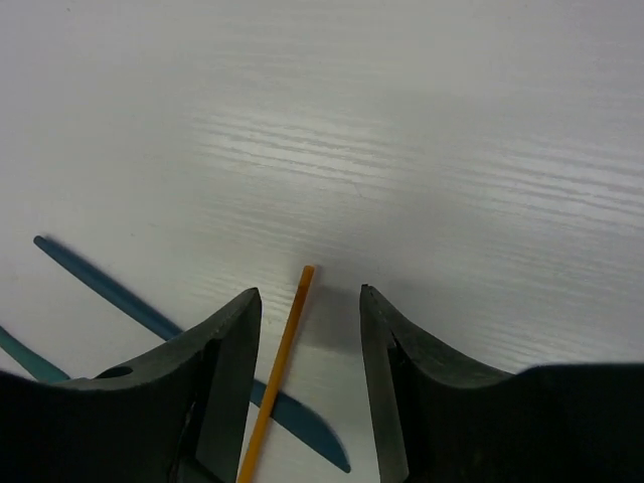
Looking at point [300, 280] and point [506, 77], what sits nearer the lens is point [506, 77].
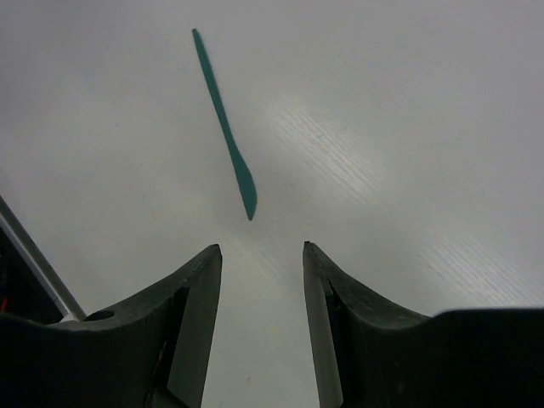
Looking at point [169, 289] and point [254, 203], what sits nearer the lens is point [169, 289].
